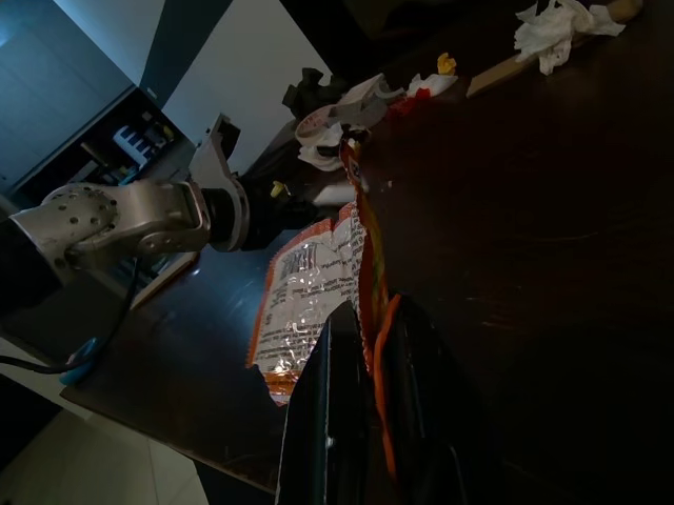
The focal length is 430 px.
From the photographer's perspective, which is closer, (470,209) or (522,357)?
(522,357)

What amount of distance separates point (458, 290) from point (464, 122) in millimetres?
212

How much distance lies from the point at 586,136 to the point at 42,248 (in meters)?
0.348

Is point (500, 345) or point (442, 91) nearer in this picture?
point (500, 345)

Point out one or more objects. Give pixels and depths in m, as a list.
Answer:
- wrapper [306,296]: 0.146 m

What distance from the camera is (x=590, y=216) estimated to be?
217mm

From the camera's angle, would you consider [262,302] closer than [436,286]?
Yes

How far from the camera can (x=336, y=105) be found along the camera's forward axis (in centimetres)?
65.9

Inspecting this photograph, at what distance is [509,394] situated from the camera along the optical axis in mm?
179

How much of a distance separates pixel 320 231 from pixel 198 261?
563 millimetres

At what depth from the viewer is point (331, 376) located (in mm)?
78

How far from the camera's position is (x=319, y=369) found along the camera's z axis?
81mm

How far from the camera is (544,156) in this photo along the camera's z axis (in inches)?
10.95

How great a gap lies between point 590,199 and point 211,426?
11.19 inches

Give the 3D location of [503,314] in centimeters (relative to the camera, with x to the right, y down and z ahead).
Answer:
(8.0, 3.2, 21.0)

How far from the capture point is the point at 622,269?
184 millimetres

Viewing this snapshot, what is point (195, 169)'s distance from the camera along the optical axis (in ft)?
1.287

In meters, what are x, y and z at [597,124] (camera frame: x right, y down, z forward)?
(0.160, -0.077, 0.266)
